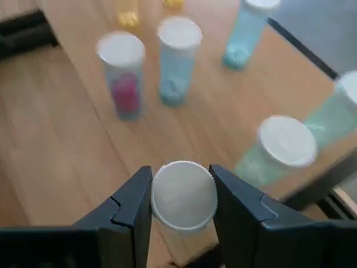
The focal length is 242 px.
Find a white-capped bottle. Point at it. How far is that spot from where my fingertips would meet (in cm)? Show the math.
Where the fingertips would meet: at (181, 174), depth ≈ 10.9 cm
White-capped bottle: at (184, 195), depth ≈ 9.1 cm
Forward = object depth - fingertip depth = 9.1 - 10.9 = -1.8 cm
Right of the fingertips ≈ -0.1 cm
Down from the fingertips ≈ 0.5 cm
Straight-line distance = √(forward² + right² + down²) = √((-1.8)² + (-0.1)² + 0.5²) = 1.9 cm
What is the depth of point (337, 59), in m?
1.626
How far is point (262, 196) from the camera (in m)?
0.074
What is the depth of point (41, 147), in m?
0.331
